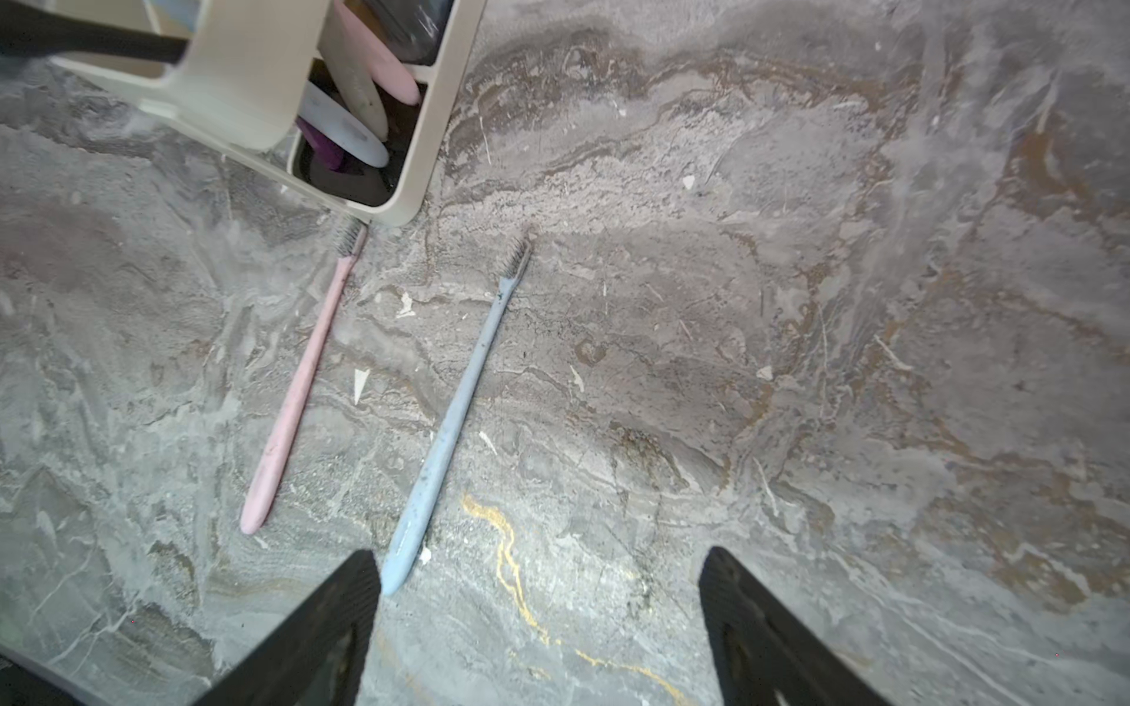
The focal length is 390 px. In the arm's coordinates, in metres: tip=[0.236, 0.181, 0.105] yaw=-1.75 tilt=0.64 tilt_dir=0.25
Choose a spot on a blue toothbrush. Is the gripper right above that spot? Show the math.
Blue toothbrush: pixel (452, 422)
Where the gripper would land: (604, 486)
Error right in the image ≈ -0.077 m
Error up in the image ≈ 0.026 m
Image right, in the arm's axes = (cos(yaw), sin(yaw)) = (cos(-1.75), sin(-1.75)) = (-0.178, -0.984)
Image up, in the arm's axes = (-sin(yaw), cos(yaw)) = (0.984, -0.178)
Move = error right * image right + error up * image up = -0.077 * (-0.178, -0.984) + 0.026 * (0.984, -0.178) = (0.039, 0.071) m
Target = tip + move = (0.236, 0.181) + (0.039, 0.071) = (0.275, 0.252) m
Length of the move = sqrt(0.039^2 + 0.071^2) = 0.081 m
Lined up (within 0.02 m)? 0.081 >= 0.02, so no
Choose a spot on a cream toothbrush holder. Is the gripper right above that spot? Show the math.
Cream toothbrush holder: pixel (245, 80)
Where the gripper would land: (604, 486)
Error right in the image ≈ -0.102 m
Error up in the image ≈ 0.135 m
Image right, in the arm's axes = (cos(yaw), sin(yaw)) = (cos(-1.75), sin(-1.75)) = (-0.178, -0.984)
Image up, in the arm's axes = (-sin(yaw), cos(yaw)) = (0.984, -0.178)
Move = error right * image right + error up * image up = -0.102 * (-0.178, -0.984) + 0.135 * (0.984, -0.178) = (0.151, 0.076) m
Target = tip + move = (0.236, 0.181) + (0.151, 0.076) = (0.387, 0.257) m
Length of the move = sqrt(0.151^2 + 0.076^2) = 0.169 m
Lined up (within 0.02 m)? 0.169 >= 0.02, so no
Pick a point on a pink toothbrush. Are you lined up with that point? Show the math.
Pink toothbrush: pixel (300, 391)
Where the gripper would land: (604, 486)
Error right in the image ≈ -0.177 m
Error up in the image ≈ 0.040 m
Image right, in the arm's axes = (cos(yaw), sin(yaw)) = (cos(-1.75), sin(-1.75)) = (-0.178, -0.984)
Image up, in the arm's axes = (-sin(yaw), cos(yaw)) = (0.984, -0.178)
Move = error right * image right + error up * image up = -0.177 * (-0.178, -0.984) + 0.040 * (0.984, -0.178) = (0.071, 0.167) m
Target = tip + move = (0.236, 0.181) + (0.071, 0.167) = (0.307, 0.348) m
Length of the move = sqrt(0.071^2 + 0.167^2) = 0.181 m
Lined up (within 0.02 m)? 0.181 >= 0.02, so no
